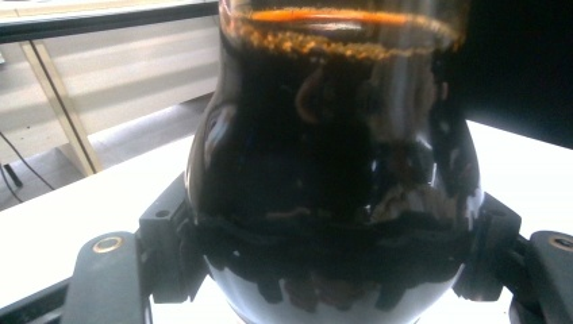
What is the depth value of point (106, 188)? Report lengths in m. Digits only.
0.337
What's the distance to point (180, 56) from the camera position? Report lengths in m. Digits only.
1.442
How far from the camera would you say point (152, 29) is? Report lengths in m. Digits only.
1.288
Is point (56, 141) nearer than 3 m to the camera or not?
yes
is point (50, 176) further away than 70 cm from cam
yes
